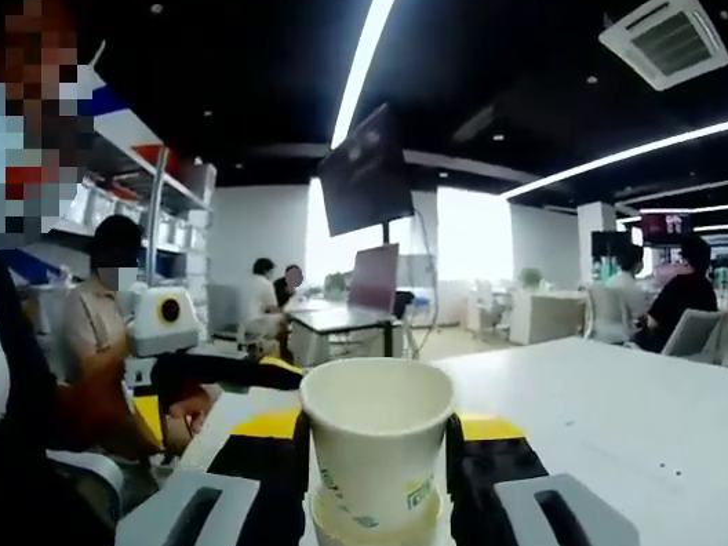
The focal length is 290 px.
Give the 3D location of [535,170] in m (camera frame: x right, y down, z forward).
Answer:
(2.979, -1.827, 4.260)

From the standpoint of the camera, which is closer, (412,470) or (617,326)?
(412,470)

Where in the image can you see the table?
(661, 429)

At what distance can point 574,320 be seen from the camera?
331.3 centimetres

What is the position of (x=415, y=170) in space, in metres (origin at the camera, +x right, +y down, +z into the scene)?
(0.878, -1.772, 4.765)

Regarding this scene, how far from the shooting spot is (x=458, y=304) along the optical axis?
5.294 m

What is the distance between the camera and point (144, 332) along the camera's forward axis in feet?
0.691

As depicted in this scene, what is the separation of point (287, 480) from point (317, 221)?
503.7cm

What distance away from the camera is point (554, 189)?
198.27 inches

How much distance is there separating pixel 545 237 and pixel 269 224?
226.85 inches

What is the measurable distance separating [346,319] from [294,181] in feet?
14.723

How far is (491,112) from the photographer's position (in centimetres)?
280.5

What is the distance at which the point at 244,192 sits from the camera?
478.3 centimetres

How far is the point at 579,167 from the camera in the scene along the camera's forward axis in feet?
10.796

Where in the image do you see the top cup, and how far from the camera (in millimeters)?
[377, 463], 89 millimeters

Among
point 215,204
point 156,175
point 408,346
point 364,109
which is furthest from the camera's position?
point 215,204

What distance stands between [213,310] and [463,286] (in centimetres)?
431.5

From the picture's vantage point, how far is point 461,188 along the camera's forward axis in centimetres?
547.5

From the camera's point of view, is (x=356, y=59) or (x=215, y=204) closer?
(x=356, y=59)
